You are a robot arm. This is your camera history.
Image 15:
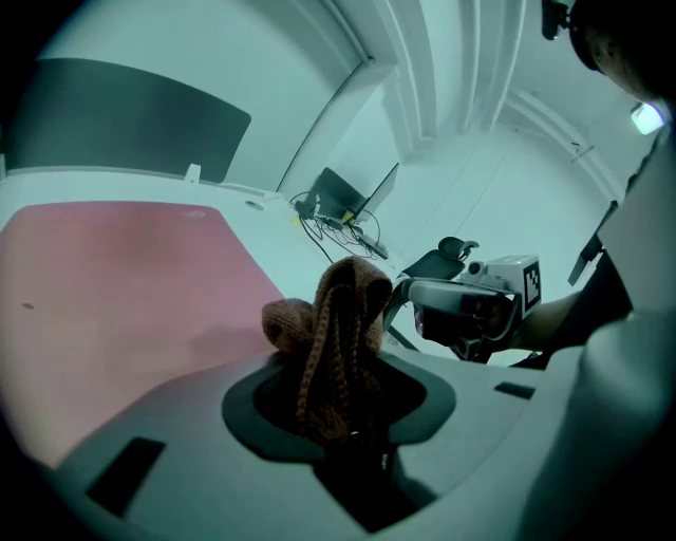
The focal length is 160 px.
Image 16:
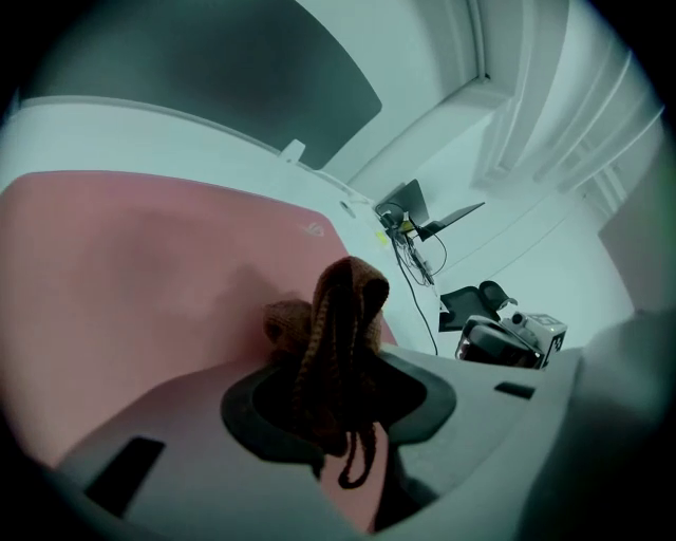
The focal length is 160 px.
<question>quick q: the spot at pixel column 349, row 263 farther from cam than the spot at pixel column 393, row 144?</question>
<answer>no</answer>
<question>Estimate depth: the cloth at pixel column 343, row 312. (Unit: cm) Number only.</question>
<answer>8.9</answer>
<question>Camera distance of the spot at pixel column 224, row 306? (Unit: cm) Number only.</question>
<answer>10.1</answer>
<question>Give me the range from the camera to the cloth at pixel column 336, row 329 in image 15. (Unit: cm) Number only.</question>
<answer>8.3</answer>
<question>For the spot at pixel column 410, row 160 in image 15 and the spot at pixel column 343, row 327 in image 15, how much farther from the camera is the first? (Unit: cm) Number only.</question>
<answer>132.6</answer>
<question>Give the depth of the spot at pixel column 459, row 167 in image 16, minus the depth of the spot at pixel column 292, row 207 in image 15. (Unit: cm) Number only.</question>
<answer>21.1</answer>
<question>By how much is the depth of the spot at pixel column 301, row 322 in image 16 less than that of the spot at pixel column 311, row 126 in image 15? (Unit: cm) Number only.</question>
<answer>62.3</answer>
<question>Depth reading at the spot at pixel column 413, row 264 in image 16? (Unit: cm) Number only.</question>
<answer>76.4</answer>
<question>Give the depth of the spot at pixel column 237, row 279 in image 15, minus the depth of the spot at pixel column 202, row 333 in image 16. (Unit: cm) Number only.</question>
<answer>13.0</answer>
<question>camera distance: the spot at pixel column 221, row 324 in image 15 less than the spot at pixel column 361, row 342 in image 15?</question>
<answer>no</answer>
